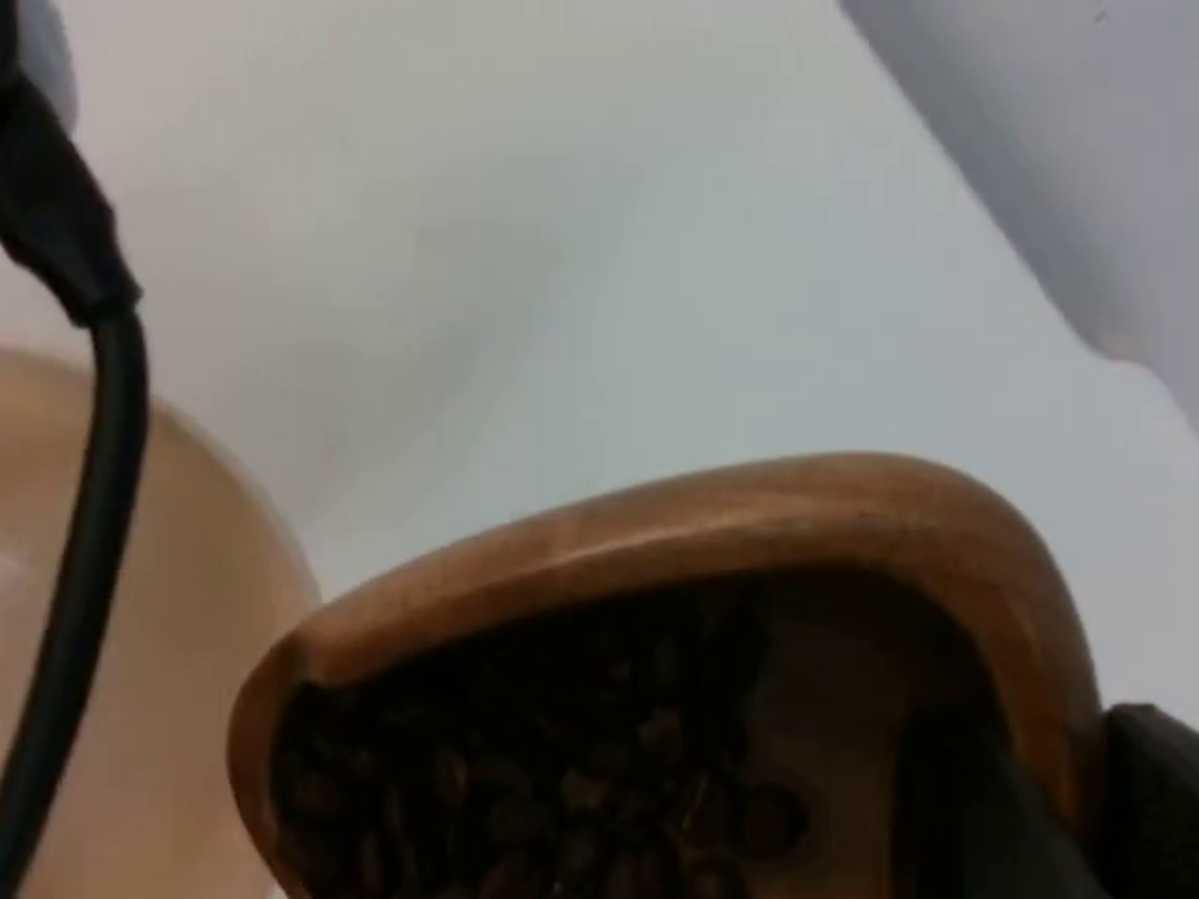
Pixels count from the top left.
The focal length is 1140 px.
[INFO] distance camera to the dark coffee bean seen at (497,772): 5.5 inches
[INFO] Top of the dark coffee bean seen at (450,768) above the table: 9.6 inches
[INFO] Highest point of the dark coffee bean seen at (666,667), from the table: 10.4 inches
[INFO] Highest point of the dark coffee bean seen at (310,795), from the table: 9.4 inches
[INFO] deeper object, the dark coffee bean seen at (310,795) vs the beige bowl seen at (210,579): The beige bowl
